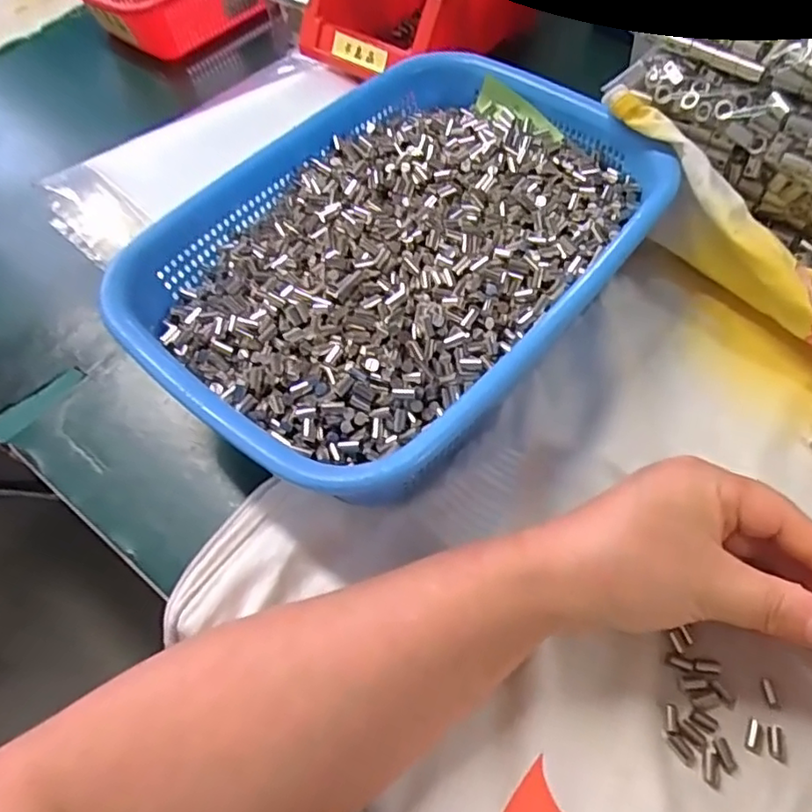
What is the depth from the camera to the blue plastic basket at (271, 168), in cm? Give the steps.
Opposite edges: (536, 75), (217, 433)
Real size parallel to the image plane ~ 27.7 cm
Size in pixels = sqrt((536 - 217)**2 + (433 - 75)**2) = 480 px
Focal length ~ 610 px
Depth = focal length * real size / size in pixels = 610 * 27.7 / 480 = 35.2 cm
